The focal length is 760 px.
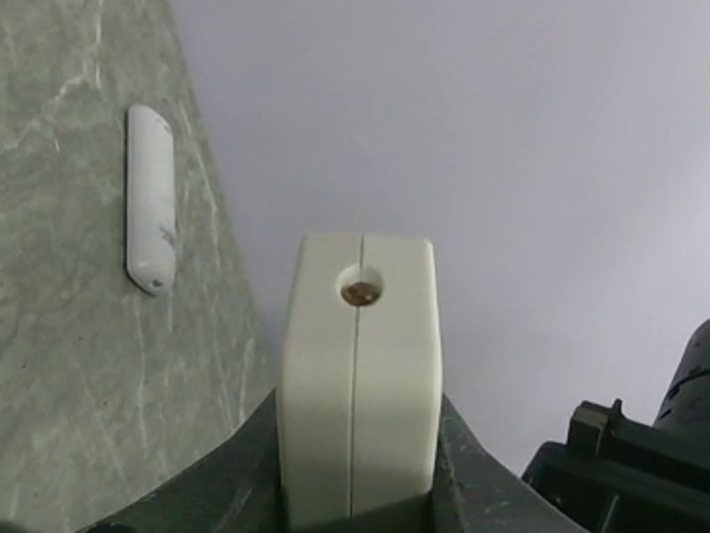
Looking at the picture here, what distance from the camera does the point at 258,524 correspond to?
8.1cm

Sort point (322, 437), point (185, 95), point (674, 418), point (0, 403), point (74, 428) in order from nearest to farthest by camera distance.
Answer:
point (322, 437) < point (674, 418) < point (0, 403) < point (74, 428) < point (185, 95)

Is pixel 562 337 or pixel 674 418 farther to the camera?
pixel 562 337

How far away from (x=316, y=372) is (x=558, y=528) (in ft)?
0.104

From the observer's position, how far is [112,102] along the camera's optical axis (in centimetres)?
55.8

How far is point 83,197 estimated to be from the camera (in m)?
0.490

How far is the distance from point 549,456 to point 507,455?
2.022 ft

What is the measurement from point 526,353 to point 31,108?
1.673 ft

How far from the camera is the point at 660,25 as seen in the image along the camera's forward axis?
0.686 metres

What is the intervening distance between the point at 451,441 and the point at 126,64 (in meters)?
0.550

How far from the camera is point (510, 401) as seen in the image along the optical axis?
2.549ft

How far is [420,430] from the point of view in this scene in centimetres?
8.6

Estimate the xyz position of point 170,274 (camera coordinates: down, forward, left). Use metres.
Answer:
(0.006, 0.543, 0.130)

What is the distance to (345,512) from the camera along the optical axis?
0.301ft

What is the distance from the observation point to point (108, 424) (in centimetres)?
45.7

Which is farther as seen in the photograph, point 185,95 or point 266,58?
point 266,58

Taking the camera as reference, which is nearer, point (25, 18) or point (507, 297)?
point (25, 18)

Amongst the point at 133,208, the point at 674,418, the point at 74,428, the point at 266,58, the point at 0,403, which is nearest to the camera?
the point at 674,418

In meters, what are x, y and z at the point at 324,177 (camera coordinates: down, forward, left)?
(-0.087, 0.758, 0.029)

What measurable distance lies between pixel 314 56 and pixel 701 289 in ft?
1.453

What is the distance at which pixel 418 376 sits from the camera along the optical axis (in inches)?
3.34

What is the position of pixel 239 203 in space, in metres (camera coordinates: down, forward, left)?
(-0.063, 0.774, 0.115)

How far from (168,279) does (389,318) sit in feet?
1.545
